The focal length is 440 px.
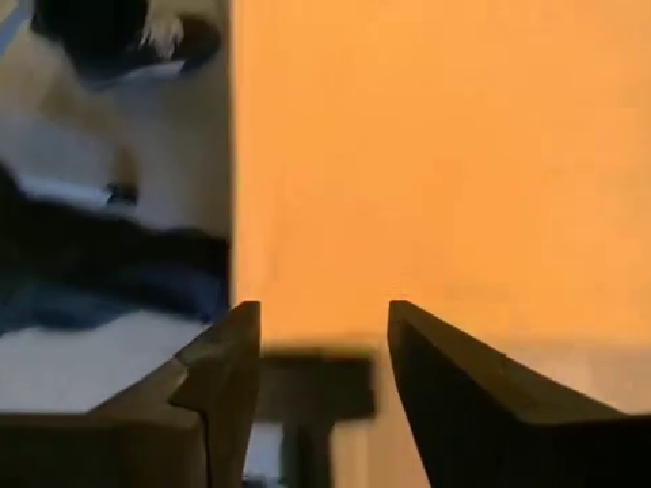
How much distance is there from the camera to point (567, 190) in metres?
0.18

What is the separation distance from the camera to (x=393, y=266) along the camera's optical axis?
17.5 cm

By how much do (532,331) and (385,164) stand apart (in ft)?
0.28

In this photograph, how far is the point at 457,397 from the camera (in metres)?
0.08

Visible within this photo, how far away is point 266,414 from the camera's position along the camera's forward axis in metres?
0.17

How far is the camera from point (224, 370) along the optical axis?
6.7 cm

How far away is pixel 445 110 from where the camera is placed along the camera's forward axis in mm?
177

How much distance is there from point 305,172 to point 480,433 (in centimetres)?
12.3

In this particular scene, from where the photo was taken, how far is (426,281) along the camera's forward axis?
17.5 cm

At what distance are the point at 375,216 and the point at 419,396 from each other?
0.299 feet

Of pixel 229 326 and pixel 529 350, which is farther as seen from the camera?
pixel 529 350

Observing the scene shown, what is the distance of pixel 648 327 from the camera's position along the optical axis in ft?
0.58

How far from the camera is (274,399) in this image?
0.559ft

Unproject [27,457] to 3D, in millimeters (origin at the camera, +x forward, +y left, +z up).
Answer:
(34, 24, -17)

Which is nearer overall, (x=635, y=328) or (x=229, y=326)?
(x=229, y=326)

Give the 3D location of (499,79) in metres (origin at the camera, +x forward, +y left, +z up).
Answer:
(0.178, -0.068, 0.064)

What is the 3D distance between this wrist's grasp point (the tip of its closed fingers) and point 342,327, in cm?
6.5

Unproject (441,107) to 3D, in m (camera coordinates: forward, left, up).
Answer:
(0.177, -0.045, 0.053)

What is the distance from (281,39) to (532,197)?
117 millimetres

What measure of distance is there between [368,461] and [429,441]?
0.09 m

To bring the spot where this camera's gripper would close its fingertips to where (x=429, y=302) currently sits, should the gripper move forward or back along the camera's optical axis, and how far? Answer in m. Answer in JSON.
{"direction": "forward", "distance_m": 0.065}

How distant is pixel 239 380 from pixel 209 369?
1.0cm

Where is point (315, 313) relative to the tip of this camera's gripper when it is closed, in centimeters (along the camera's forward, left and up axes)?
(6.3, 0.5, -0.9)

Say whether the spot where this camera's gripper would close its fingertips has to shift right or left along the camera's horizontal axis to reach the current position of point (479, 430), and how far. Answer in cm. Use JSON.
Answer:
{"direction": "right", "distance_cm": 2.3}
